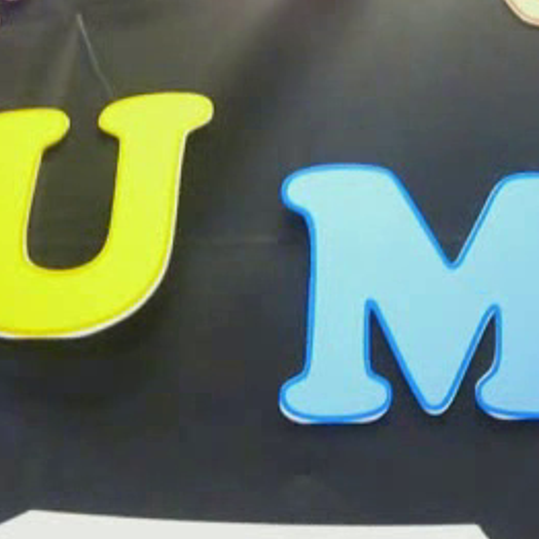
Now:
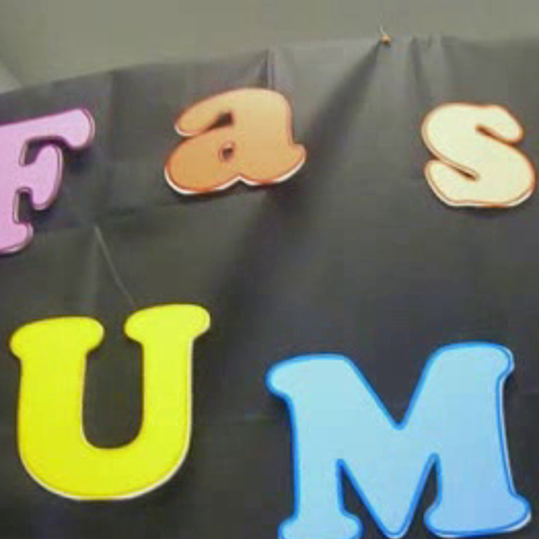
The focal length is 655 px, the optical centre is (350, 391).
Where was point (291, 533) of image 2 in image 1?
[296, 398]
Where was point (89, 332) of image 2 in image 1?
[52, 125]
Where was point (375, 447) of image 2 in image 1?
[418, 289]
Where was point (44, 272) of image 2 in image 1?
[5, 63]
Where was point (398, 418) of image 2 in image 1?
[450, 254]
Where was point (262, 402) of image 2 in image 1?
[272, 220]
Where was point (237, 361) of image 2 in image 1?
[244, 168]
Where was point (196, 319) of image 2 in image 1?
[194, 110]
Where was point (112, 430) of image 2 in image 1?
[66, 247]
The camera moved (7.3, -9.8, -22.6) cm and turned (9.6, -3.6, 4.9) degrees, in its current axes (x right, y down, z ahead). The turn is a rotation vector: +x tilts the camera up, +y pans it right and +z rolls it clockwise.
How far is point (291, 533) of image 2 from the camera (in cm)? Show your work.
In image 1: (296, 398)
Lens distortion: too large to triangulate
Estimated depth ≈ 86.5 cm
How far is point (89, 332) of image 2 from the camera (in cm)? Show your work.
In image 1: (52, 125)
Lens distortion: too large to triangulate
Estimated depth ≈ 94.5 cm
